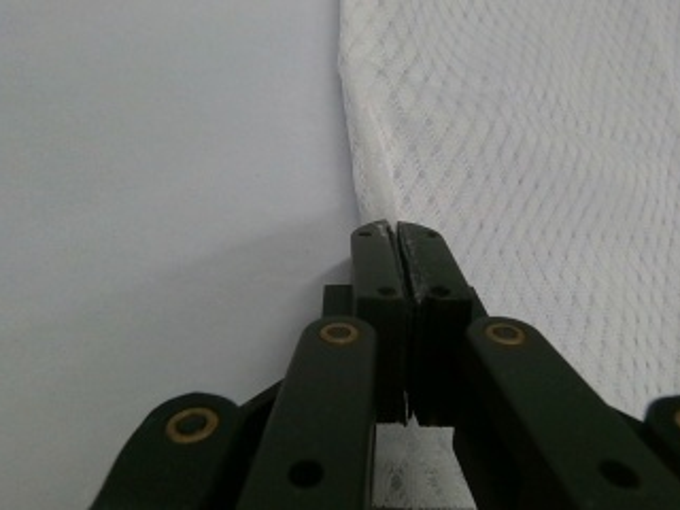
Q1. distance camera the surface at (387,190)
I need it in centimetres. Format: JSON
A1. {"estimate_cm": 11.8}

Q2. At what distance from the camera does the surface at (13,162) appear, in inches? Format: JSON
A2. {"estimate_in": 3.8}

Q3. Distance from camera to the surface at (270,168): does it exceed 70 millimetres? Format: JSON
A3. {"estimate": true}

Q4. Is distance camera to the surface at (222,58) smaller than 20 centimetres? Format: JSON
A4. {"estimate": true}

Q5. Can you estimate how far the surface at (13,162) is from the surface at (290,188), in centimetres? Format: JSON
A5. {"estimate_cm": 5.9}

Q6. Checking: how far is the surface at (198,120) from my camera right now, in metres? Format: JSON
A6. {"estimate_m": 0.114}

